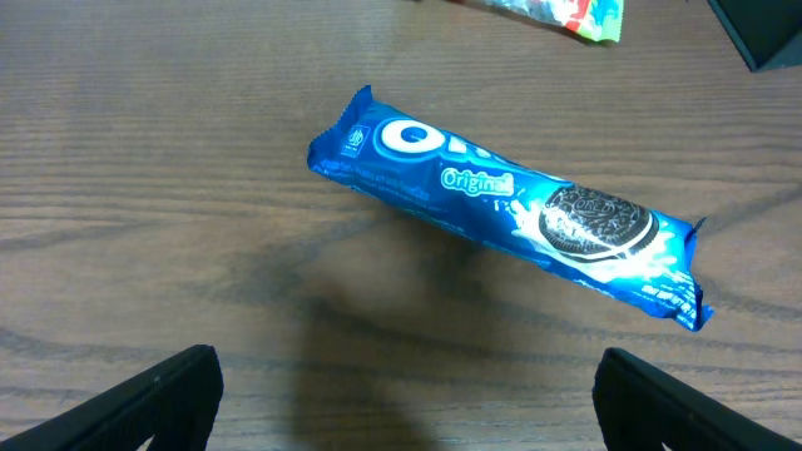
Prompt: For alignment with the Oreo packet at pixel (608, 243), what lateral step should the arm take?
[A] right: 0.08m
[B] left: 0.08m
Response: A

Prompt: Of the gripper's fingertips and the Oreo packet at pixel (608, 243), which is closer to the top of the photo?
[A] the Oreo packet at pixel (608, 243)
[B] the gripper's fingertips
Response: A

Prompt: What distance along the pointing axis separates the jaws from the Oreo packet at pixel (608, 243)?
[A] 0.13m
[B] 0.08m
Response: B

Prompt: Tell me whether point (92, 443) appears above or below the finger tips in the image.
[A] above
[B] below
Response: B

